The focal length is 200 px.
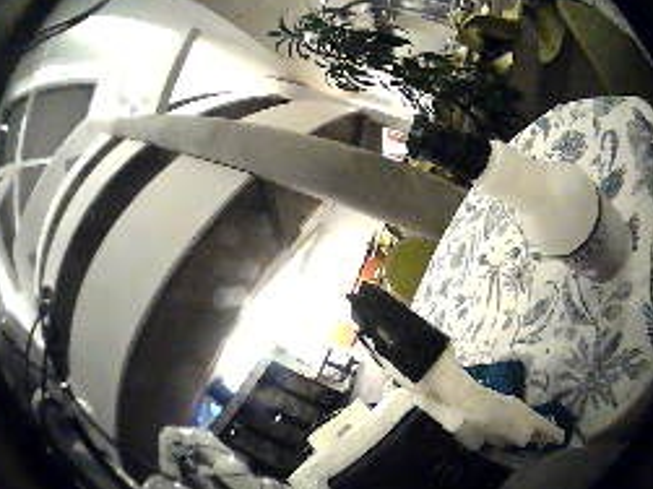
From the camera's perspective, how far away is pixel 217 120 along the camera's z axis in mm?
1988

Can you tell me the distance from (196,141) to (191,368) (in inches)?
122.83

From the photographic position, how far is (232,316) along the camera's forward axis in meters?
2.825

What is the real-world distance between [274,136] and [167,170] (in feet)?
5.143

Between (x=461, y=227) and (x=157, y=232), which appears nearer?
(x=461, y=227)

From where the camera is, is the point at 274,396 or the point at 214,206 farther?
the point at 274,396

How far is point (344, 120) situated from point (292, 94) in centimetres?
272.9

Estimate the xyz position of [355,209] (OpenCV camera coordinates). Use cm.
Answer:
(27.3, -33.5, 186.0)

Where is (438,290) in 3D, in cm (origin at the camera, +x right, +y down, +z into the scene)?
(35.4, 15.0, 57.0)

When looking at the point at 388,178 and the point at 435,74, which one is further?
the point at 388,178

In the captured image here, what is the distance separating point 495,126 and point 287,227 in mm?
2887

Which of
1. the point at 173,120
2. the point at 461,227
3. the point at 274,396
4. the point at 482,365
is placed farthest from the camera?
the point at 274,396

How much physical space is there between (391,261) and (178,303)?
6.730 feet

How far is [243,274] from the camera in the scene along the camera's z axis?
2646mm

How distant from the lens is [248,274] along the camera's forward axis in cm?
276.7

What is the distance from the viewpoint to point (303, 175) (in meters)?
1.861

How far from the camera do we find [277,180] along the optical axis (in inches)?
77.48

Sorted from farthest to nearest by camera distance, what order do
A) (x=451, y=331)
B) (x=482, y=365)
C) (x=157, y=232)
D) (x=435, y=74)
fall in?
(x=157, y=232)
(x=435, y=74)
(x=451, y=331)
(x=482, y=365)

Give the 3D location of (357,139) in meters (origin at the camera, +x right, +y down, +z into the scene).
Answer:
(0.728, -2.497, 4.282)

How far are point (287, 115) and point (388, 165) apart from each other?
7.324 ft

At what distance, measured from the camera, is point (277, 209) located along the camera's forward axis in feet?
8.710

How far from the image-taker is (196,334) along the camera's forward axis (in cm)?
214.2

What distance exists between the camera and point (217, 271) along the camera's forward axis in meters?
2.112
